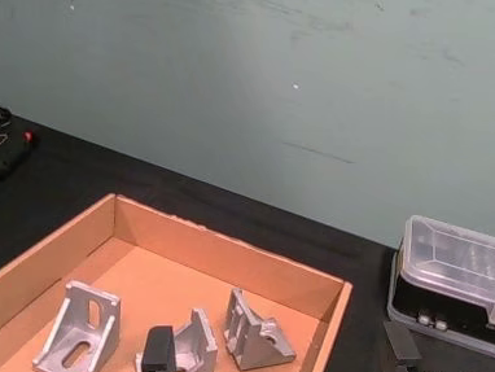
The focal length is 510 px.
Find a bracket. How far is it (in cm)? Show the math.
Position in the image: (62, 360)
Edge pixels: (53, 324), (113, 350)
Apparent span = sqrt((113 - 53)^2 + (350 - 324)^2) = 65 px
Real span: about 3.9 cm
Distance = focal length * real span / apparent span = 510 * 3.9 / 65 = 30.6 cm
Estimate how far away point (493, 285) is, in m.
0.371
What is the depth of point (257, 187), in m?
0.834
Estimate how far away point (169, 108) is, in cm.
84.3
